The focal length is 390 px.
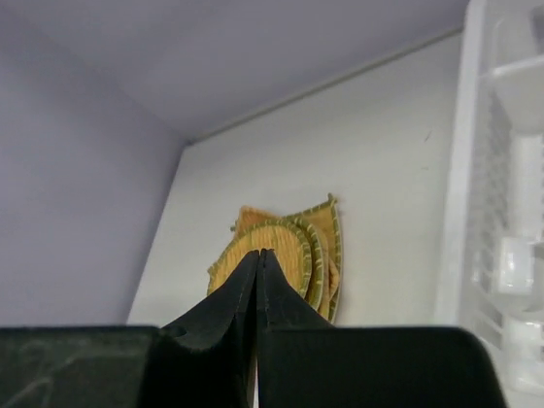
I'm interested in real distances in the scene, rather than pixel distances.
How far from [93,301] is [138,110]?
1.550 ft

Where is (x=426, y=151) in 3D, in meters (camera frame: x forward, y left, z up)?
(0.526, -0.213, 0.073)

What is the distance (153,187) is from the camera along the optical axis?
96.3 cm

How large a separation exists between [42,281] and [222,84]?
1.776ft

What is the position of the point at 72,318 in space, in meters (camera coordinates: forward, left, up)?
(0.760, 0.400, -0.229)

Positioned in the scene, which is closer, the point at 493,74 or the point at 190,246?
the point at 493,74

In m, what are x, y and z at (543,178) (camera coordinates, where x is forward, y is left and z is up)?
(0.396, -0.284, 0.027)

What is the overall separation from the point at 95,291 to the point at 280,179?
46.5 cm

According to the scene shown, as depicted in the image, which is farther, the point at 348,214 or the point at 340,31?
the point at 340,31

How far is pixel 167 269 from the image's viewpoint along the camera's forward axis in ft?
2.583

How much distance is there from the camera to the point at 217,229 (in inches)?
29.32

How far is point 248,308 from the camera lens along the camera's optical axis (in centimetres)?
9.4

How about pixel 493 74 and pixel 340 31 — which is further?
pixel 340 31

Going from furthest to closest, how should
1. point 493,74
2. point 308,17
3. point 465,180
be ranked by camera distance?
point 308,17
point 493,74
point 465,180

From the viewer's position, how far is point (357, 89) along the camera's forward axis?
0.678 m

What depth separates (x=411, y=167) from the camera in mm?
529

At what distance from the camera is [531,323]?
0.344m

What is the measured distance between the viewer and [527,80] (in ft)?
1.221

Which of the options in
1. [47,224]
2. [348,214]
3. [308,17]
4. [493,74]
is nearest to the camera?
[493,74]

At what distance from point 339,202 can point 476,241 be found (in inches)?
11.23

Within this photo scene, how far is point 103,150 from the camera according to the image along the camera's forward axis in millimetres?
876

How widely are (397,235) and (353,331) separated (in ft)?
1.601

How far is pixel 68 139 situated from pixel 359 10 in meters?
0.634
